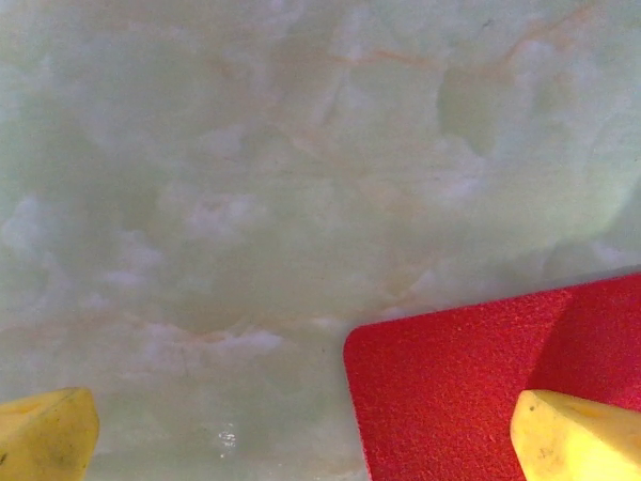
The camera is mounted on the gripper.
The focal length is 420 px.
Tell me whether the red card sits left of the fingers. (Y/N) N
